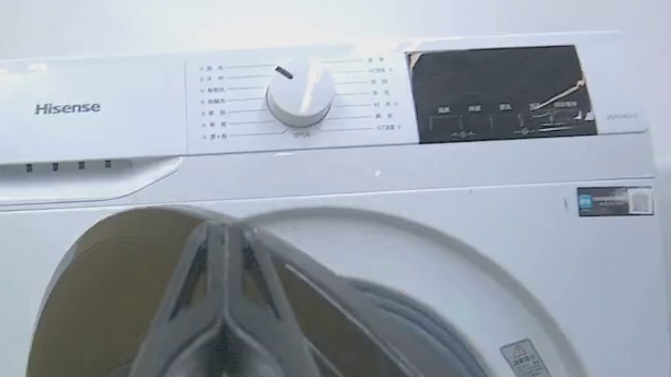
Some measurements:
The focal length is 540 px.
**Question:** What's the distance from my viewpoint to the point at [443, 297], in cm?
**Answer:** 47.3 centimetres

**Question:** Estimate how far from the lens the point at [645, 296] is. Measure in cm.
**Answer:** 48.6 centimetres

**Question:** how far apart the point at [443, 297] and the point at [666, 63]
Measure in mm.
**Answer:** 845 millimetres

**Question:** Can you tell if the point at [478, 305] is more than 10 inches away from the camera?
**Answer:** Yes

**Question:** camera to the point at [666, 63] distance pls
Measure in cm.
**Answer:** 107.5 centimetres

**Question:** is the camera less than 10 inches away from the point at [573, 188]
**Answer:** No

